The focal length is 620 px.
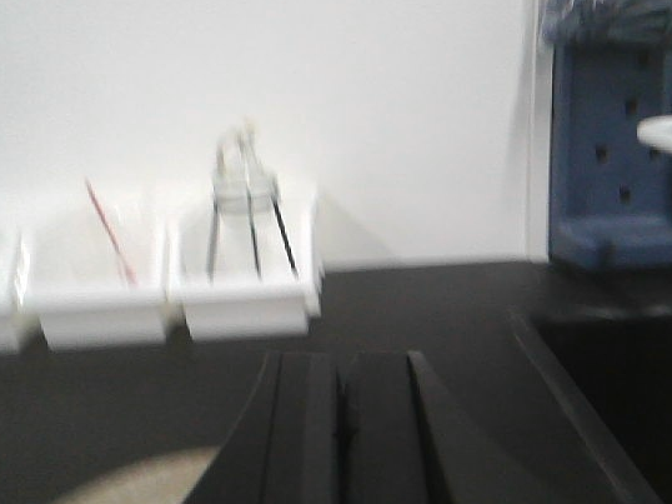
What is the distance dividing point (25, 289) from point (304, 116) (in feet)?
1.30

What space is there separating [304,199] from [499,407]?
0.43m

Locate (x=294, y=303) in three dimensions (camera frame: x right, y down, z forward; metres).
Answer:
(-0.045, 0.055, 0.667)

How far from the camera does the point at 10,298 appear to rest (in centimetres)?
66.1

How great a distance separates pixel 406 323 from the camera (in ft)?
2.24

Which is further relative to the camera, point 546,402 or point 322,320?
point 322,320

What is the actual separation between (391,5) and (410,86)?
10.4cm

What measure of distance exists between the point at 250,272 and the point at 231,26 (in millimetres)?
318

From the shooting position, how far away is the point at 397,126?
830mm

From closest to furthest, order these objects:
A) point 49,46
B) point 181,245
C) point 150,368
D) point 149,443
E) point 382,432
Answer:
point 382,432 → point 149,443 → point 150,368 → point 181,245 → point 49,46

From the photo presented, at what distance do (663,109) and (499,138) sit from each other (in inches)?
8.16

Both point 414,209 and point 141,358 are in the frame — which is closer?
point 141,358

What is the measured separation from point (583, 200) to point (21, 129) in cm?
75.7

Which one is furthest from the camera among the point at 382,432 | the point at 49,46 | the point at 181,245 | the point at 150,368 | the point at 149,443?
the point at 49,46

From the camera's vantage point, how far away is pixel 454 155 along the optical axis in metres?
0.84

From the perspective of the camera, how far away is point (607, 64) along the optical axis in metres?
0.77

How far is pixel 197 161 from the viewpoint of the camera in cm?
84.9

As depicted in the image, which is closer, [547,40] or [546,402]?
[546,402]

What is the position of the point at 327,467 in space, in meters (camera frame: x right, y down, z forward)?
(-0.001, 0.028, 0.083)

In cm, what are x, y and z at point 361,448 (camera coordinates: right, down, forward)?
(0.4, 2.8, 8.9)

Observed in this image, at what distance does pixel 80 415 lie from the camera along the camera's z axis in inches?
21.23

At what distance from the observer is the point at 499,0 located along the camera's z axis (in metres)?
0.78

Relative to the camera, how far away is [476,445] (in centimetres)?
8.7
